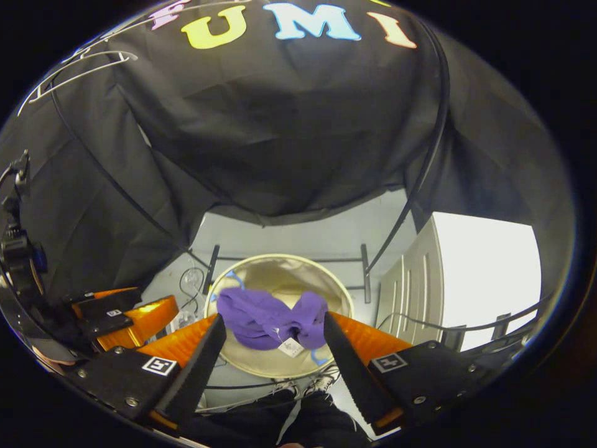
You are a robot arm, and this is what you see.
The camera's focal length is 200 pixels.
> Roughly how much farther back than pixel x=293, y=79 is pixel x=252, y=126? Roughly is fine.
17 cm.
> Let me know the depth of the ribbed grey panel at x=411, y=283. Roughly is fine.
53 cm.
> Taking depth into account, what's the distance between the ribbed grey panel at x=411, y=283 and pixel x=348, y=95? Roughly is fine.
85 cm.
